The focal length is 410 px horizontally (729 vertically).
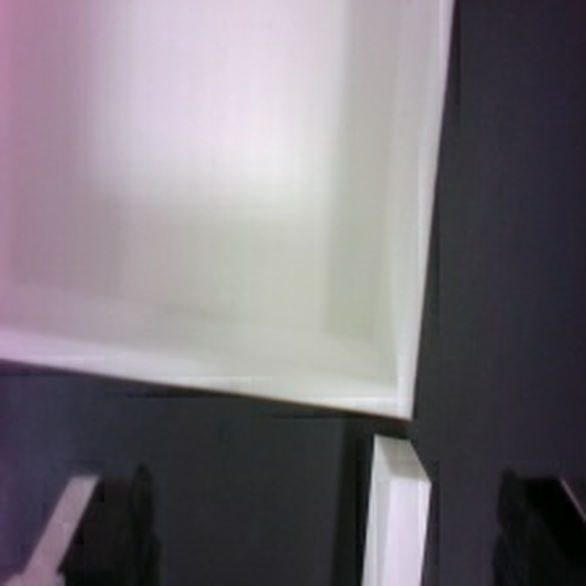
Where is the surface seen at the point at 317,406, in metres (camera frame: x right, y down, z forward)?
(0.012, 0.038, 0.232)

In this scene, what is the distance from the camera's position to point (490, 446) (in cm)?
24.4

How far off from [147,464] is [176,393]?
0.03 m

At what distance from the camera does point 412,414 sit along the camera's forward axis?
23.8 centimetres

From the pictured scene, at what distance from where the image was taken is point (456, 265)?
0.755ft

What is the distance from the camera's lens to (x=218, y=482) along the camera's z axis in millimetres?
232

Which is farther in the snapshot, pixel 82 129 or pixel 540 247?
pixel 540 247

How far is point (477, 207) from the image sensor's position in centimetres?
22.7

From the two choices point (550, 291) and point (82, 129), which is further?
point (550, 291)

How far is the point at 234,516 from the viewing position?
23.5cm

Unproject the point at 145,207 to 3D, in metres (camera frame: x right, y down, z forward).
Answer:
(-0.078, -0.023, 0.212)

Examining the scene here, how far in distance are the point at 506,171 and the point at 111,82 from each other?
0.21m

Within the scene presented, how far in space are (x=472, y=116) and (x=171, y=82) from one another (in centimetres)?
15.7

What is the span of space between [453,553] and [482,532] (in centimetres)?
1.9

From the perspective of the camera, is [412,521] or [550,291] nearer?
[412,521]

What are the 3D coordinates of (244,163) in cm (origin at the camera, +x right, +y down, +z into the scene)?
(-2.7, -3.7, 21.5)

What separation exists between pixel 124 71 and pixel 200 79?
0.04m

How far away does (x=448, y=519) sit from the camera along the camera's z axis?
246 mm

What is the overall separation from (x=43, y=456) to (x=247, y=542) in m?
0.11

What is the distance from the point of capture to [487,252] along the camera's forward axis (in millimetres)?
230

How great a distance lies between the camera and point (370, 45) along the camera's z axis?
0.702ft
